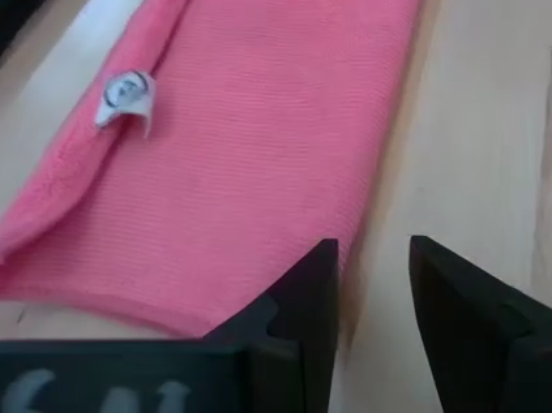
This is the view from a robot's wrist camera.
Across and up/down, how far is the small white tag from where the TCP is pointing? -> Left 8.7 cm; up 3.5 cm
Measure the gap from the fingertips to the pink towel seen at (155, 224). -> 8.1 cm
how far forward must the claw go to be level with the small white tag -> 6.4 cm
